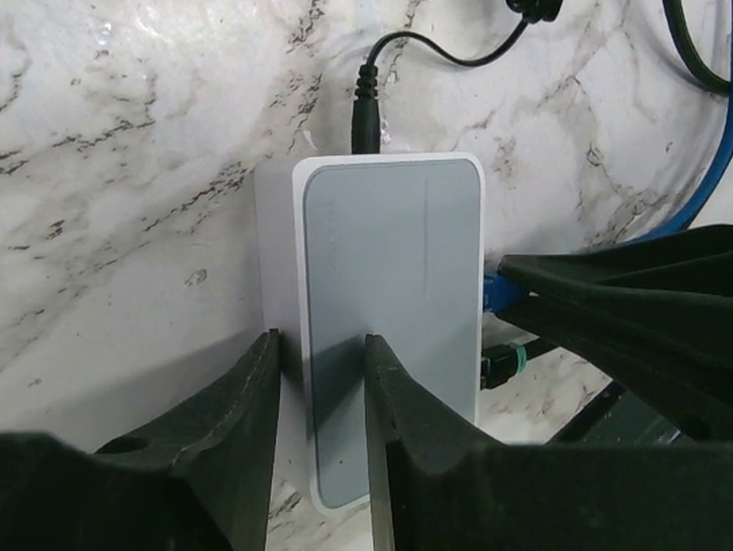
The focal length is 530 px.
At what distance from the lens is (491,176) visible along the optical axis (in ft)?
0.664

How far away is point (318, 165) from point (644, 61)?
202 millimetres

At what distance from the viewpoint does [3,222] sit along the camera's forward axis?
0.365 ft

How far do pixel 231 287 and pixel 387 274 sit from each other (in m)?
0.043

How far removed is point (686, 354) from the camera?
0.478 feet

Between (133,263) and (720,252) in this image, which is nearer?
(133,263)

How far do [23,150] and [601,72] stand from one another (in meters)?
0.223

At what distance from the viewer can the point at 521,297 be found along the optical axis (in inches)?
7.62

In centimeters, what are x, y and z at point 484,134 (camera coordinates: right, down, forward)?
(4.3, -5.2, 19.7)

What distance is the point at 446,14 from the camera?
17.6cm

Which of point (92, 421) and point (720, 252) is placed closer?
point (92, 421)

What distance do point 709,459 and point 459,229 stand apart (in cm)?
13.3

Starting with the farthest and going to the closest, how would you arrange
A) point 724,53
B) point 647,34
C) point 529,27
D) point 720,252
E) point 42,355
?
1. point 724,53
2. point 647,34
3. point 529,27
4. point 720,252
5. point 42,355

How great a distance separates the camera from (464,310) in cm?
17.1

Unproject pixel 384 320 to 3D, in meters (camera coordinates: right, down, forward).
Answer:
(0.005, 0.013, 0.151)

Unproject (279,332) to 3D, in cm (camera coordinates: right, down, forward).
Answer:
(-2.4, 1.6, 14.4)

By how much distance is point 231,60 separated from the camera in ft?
0.446

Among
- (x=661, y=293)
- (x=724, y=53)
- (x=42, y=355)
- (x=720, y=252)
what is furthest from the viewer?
(x=724, y=53)

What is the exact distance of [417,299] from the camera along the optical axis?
15.7 cm

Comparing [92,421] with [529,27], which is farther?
[529,27]

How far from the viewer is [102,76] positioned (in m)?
0.118

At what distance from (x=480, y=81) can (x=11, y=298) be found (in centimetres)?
16.1

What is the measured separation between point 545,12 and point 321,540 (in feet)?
0.626
